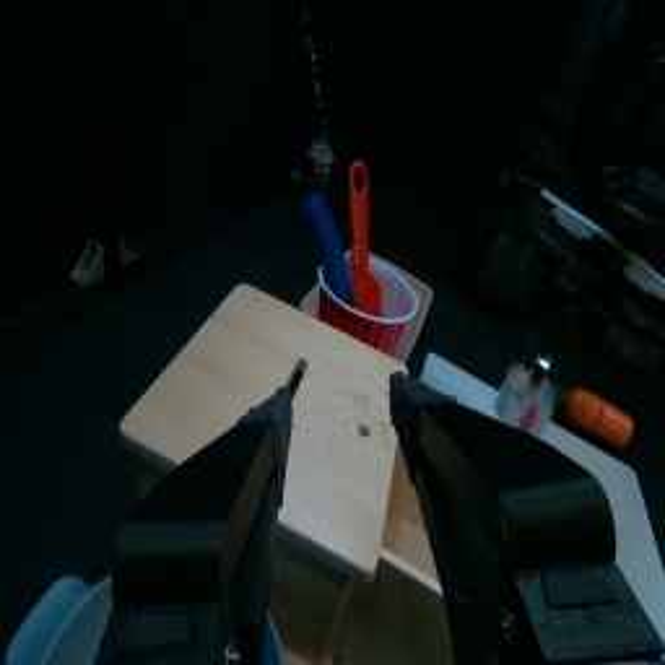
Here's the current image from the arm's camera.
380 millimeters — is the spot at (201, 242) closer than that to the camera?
No.
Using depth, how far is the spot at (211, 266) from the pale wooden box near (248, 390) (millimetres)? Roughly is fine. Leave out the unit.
337
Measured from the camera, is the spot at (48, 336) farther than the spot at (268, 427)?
Yes.
